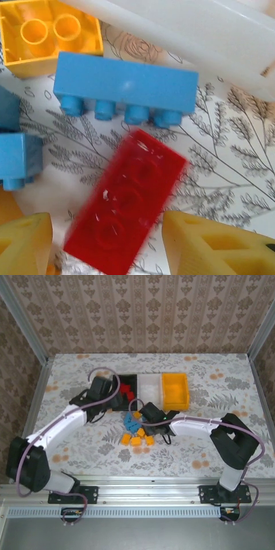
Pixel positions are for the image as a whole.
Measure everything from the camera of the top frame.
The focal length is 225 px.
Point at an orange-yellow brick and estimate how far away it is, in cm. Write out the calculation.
Pixel: (50, 36)
Opposite edges: (1, 41), (100, 28)
Span in the image = sqrt((100 - 1)^2 + (41 - 28)^2) = 100 px
True span ≈ 4.7 cm
Depth = focal length * true span / span in the image = 225 * 4.7 / 100 = 10.6 cm
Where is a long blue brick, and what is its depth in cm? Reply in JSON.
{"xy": [125, 83], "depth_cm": 9.8}
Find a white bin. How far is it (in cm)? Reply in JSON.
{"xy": [195, 28], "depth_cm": 9.7}
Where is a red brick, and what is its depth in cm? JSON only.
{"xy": [126, 200], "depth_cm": 9.6}
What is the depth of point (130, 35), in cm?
13.2
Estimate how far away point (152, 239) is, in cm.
12.5
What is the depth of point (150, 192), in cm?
9.8
